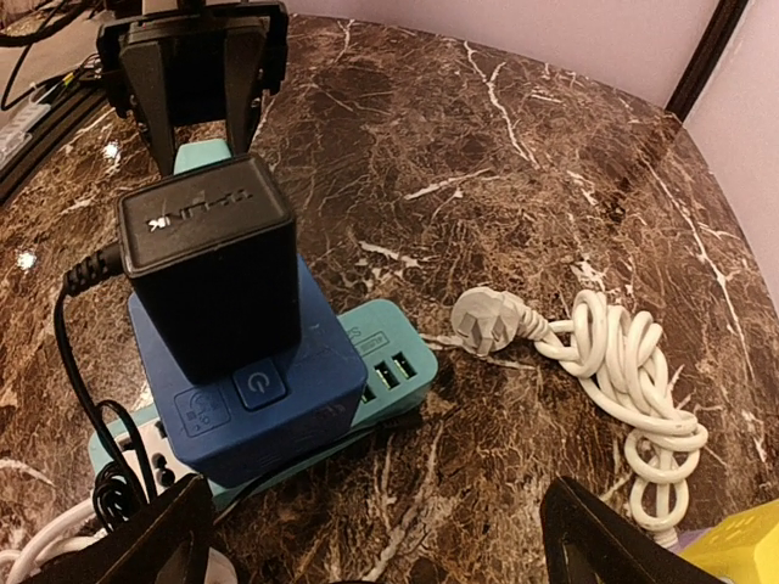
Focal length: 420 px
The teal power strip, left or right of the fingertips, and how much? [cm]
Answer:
1.0 centimetres right
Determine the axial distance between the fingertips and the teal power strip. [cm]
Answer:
around 9.3 centimetres
